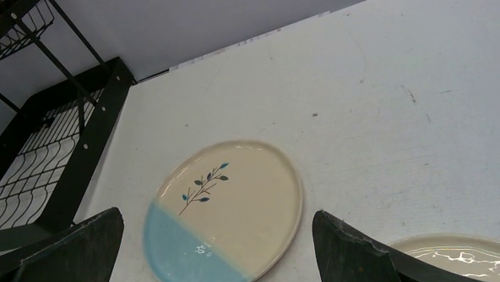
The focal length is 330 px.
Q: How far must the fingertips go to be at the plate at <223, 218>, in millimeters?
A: 240 millimeters
